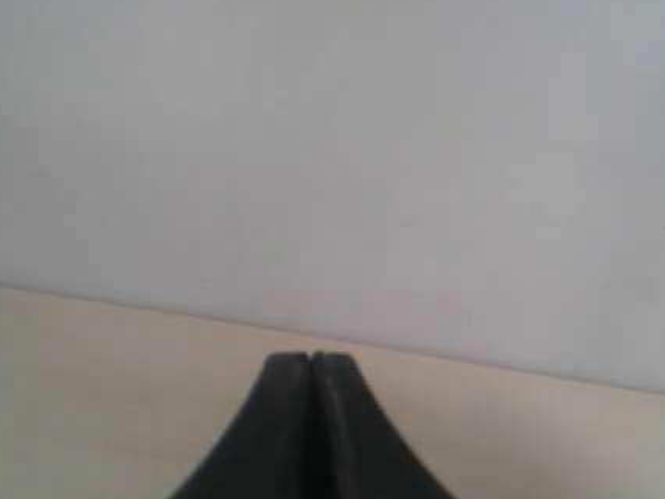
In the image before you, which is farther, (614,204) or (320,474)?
(614,204)

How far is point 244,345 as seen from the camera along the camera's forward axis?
27.02 inches

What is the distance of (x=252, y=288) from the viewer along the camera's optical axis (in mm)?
712

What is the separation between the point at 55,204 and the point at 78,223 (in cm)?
2.6

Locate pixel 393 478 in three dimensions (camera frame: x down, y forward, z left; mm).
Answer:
(24, 82, -6)

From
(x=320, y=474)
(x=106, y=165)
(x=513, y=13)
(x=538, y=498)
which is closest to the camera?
(x=320, y=474)

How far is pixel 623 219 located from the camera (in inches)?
27.31

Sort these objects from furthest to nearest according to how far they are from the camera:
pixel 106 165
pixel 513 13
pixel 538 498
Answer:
pixel 106 165
pixel 513 13
pixel 538 498

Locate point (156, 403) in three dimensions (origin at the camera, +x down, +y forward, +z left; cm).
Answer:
(11.3, 57.1, 13.1)

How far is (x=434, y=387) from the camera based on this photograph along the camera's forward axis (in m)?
0.683

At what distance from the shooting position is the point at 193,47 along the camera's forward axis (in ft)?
2.030

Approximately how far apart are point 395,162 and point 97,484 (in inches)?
13.81

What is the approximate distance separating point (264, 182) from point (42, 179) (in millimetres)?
195

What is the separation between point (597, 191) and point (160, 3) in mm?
407

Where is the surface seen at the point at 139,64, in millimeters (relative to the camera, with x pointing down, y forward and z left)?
(-153, 624, 161)

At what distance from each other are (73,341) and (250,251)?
0.170m

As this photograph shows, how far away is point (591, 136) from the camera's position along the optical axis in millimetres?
660

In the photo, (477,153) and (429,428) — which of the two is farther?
(477,153)

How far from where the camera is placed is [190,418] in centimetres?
56.3

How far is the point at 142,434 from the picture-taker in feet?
1.751

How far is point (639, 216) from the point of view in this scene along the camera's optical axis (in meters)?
0.693

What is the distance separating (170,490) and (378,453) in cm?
43.3
